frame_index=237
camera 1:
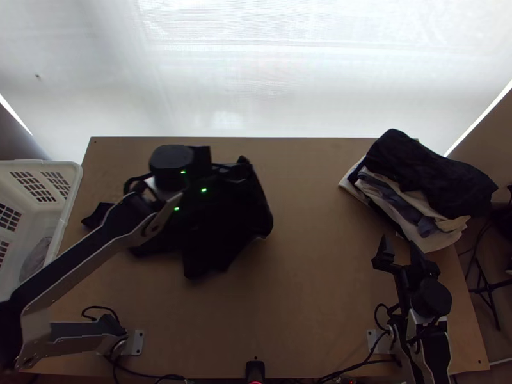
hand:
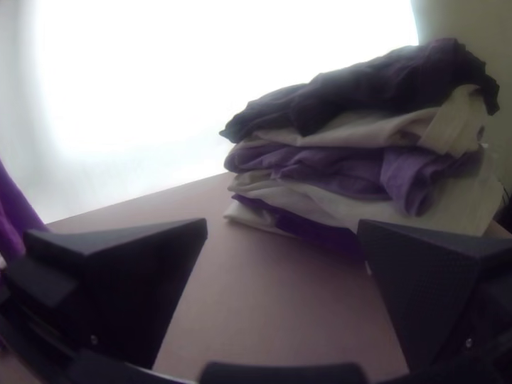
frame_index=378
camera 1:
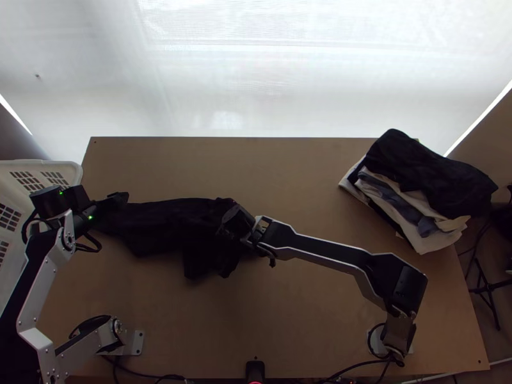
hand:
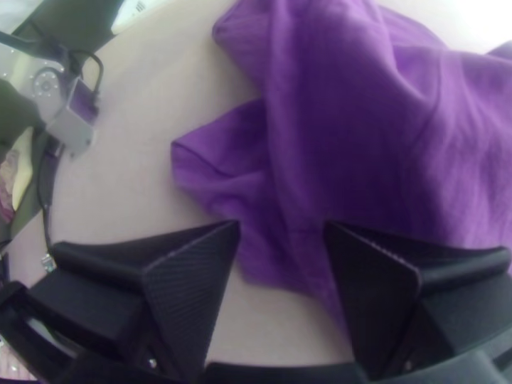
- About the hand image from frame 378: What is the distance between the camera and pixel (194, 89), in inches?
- 9.1 inches
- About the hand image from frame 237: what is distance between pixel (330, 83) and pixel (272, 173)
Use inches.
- 4.4 inches
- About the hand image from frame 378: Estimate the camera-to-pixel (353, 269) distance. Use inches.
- 2.9 inches
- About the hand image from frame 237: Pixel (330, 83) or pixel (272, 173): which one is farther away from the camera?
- Pixel (272, 173)
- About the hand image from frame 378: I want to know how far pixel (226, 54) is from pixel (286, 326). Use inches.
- 10.3 inches
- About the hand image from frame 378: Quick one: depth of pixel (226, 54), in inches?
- 9.4 inches
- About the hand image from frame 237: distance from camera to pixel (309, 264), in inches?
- 10.2 inches
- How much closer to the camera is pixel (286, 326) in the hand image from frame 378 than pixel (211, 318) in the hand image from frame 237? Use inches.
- 3.4 inches
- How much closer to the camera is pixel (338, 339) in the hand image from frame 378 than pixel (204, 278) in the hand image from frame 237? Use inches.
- 6.1 inches
